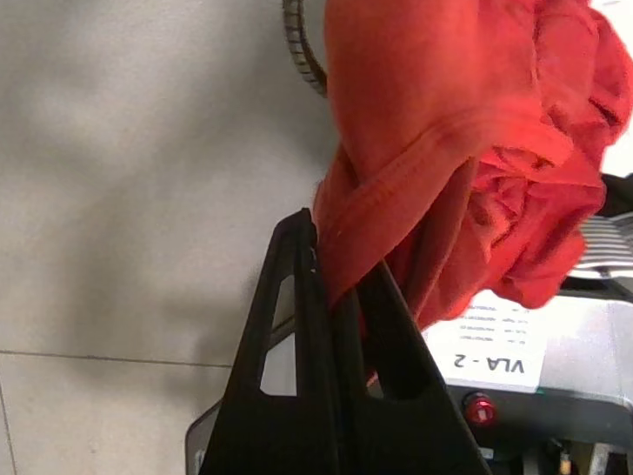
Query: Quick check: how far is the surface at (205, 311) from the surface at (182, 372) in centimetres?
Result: 11.4
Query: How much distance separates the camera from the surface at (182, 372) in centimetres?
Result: 87.0
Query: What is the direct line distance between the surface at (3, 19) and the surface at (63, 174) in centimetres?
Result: 23.0
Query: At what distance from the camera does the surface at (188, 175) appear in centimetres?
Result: 79.6
